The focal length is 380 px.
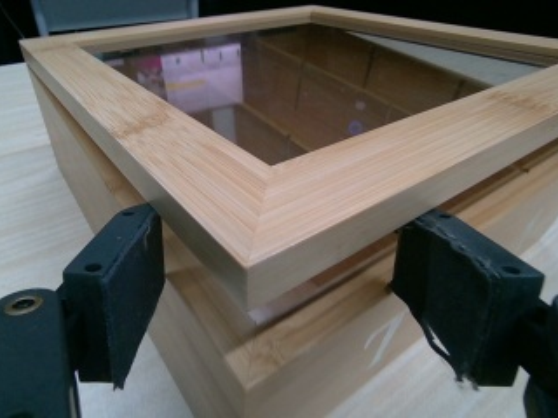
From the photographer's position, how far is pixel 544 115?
0.393 feet

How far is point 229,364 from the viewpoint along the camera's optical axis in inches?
3.00

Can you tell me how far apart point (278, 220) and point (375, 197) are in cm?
2.1

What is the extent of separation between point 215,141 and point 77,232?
0.156m

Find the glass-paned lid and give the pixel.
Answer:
(403, 131)

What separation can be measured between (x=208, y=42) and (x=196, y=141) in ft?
0.684

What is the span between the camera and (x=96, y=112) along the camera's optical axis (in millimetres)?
117

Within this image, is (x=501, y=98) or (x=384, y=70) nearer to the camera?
(x=501, y=98)

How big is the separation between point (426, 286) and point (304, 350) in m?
0.031

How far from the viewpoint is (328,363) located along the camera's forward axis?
0.314 ft

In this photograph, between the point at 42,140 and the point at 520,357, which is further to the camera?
the point at 42,140

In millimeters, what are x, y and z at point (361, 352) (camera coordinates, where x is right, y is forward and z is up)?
(24, 112, -42)

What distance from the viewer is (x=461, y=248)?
7.7 cm

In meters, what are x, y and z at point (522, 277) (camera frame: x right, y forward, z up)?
(0.041, 0.068, -0.012)

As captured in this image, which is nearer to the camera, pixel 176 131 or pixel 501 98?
pixel 176 131

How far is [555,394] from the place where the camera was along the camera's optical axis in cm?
6.4

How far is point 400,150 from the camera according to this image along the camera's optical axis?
0.095 metres

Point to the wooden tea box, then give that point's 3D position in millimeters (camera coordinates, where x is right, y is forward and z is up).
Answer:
(288, 175), at (2, 84, 7)

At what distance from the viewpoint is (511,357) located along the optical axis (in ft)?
0.239
